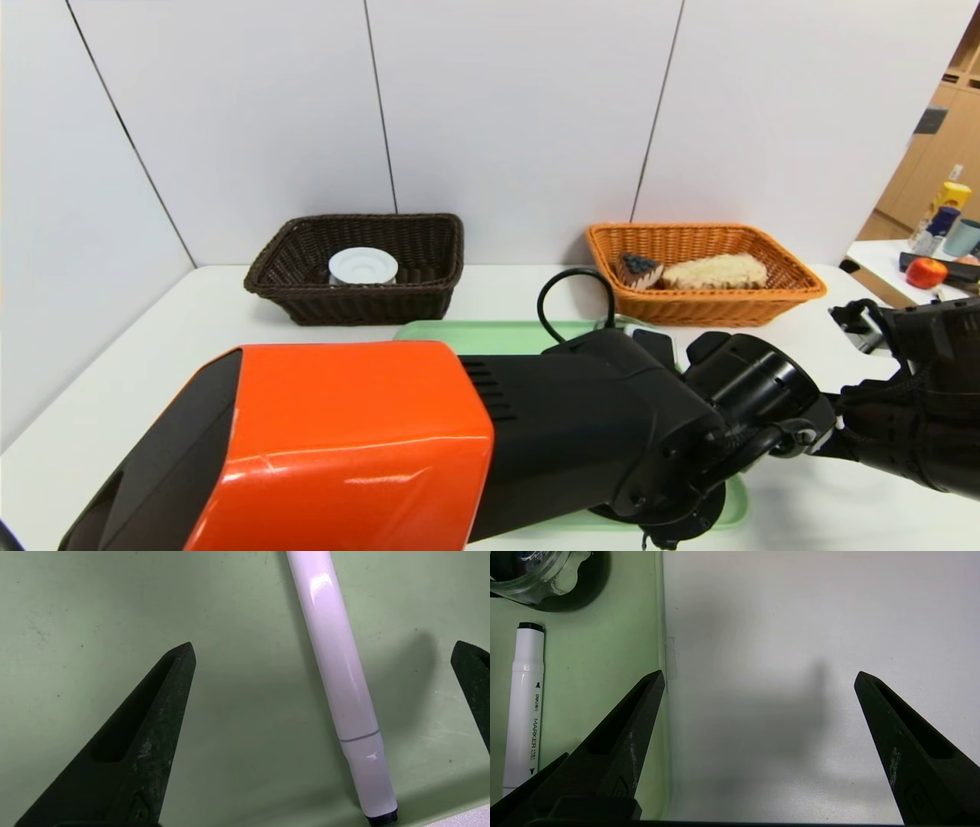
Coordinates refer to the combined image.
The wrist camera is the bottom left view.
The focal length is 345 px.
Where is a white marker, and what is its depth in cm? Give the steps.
Location: (330, 633)
Edge pixels: (314, 653), (354, 641)
Size in the image = sqrt((354 - 314)^2 + (653 - 641)^2) = 42 px
True size: about 1.6 cm
Depth = focal length * true size / size in the image = 345 * 1.6 / 42 = 13.1 cm
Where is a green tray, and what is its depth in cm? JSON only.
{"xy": [90, 579], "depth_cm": 14.2}
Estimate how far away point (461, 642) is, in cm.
11.8
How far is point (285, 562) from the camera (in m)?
0.14
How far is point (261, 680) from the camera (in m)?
0.14
